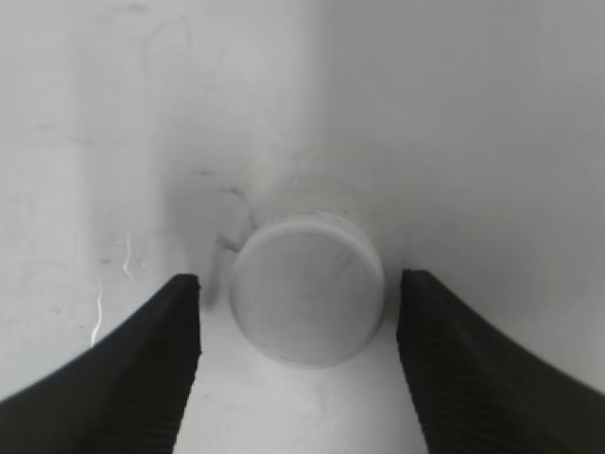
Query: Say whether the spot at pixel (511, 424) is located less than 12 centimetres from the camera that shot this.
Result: Yep.
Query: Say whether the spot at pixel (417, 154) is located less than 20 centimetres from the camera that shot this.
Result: Yep.
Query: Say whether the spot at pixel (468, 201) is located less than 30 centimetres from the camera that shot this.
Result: Yep.
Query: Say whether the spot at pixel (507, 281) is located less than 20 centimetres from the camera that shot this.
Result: Yep.
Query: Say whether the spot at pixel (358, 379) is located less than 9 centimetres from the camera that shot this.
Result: Nope.
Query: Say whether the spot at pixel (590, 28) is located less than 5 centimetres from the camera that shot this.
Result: Nope.
